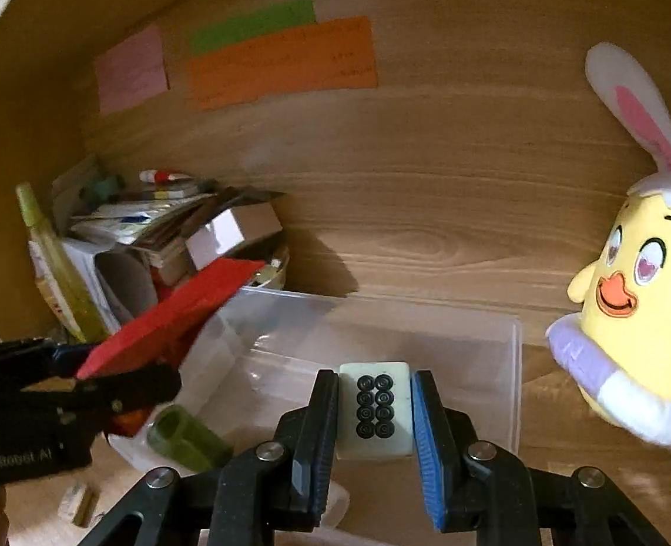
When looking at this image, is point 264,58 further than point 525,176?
Yes

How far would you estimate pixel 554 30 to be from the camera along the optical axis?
19.1 cm

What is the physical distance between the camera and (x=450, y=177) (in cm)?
29.5

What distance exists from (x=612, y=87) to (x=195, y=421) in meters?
0.380

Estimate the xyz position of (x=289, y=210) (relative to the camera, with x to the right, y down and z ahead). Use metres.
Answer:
(-0.049, -0.066, 0.377)

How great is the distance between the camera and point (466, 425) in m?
0.085

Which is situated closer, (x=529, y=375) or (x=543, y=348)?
(x=529, y=375)

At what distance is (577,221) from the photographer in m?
0.263

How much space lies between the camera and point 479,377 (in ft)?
0.837

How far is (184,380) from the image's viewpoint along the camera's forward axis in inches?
10.99

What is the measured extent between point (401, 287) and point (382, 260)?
0.116ft

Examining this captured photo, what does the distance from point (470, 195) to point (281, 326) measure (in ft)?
0.652

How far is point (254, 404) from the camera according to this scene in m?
0.285

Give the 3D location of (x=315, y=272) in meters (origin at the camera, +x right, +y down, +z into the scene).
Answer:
(-0.023, -0.001, 0.406)

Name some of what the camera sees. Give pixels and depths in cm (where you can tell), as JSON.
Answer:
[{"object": "olive-green cylinder", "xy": [183, 435], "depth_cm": 21.2}, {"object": "clear plastic bin", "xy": [500, 373]}, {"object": "pale green mahjong tile", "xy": [375, 408], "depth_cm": 10.9}, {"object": "bench", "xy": [656, 510]}]

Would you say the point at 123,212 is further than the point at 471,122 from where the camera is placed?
Yes

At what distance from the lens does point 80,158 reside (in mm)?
447

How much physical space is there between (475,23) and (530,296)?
25.5 cm
